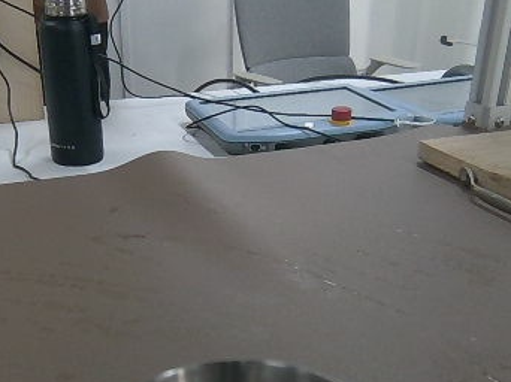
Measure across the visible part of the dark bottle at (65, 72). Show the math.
Physical size: about 7.0 cm
Edge pixels: (42, 73), (97, 72)
Size in pixels = sqrt((97 - 42)^2 + (73 - 72)^2) = 55 px
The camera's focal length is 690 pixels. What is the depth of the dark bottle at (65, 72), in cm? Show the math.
Distance from the camera = focal length * physical size / size in pixels = 690 * 7.0 / 55 = 87.8 cm
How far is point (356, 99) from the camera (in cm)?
110.6
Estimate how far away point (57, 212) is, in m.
0.498
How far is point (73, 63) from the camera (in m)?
0.863
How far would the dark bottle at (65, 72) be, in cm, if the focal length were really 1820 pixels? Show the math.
Distance from the camera = focal length * physical size / size in pixels = 1820 * 7.0 / 55 = 231.6 cm
